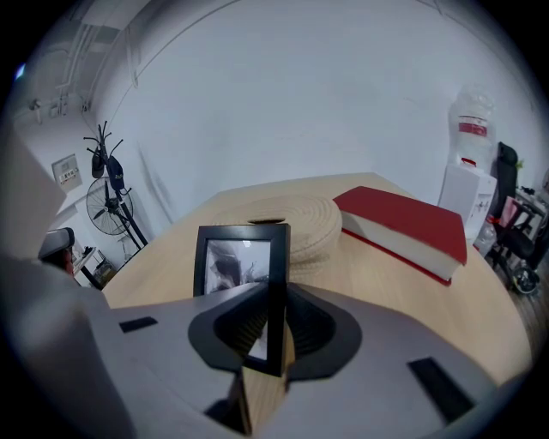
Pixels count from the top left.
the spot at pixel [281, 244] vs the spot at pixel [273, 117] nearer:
spot at pixel [281, 244]
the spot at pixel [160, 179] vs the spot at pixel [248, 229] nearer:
spot at pixel [248, 229]
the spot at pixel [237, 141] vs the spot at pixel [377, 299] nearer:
spot at pixel [377, 299]
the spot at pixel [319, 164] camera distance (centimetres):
67
